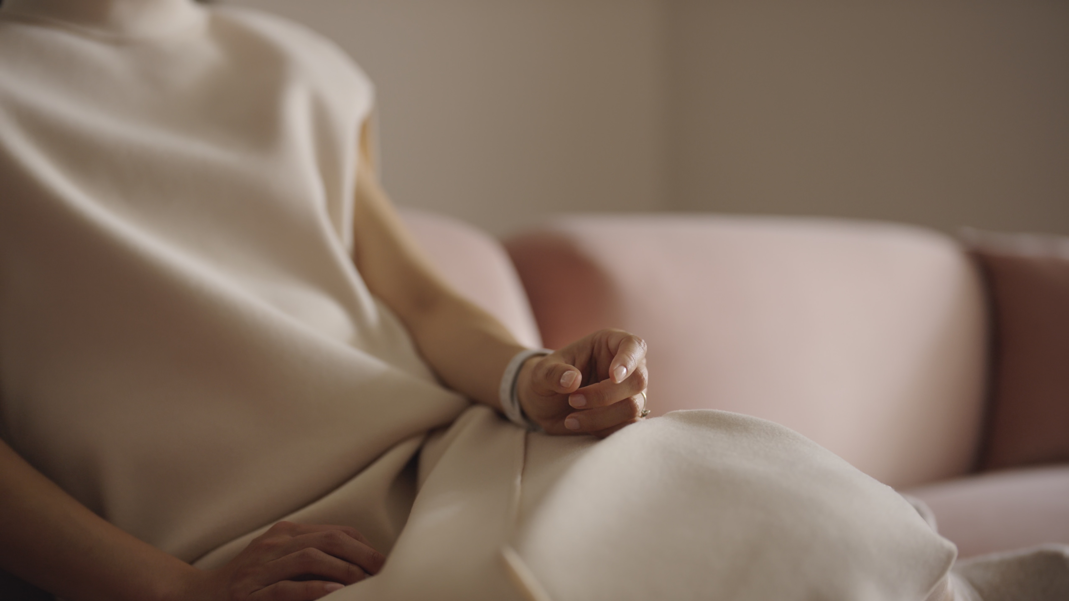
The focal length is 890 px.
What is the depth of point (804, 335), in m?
1.159
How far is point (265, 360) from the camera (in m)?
0.730
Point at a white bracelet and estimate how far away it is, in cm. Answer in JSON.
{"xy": [511, 389], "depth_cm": 72.0}
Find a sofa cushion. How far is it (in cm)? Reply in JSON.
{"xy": [785, 324], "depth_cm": 115.3}
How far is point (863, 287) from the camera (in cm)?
124.1
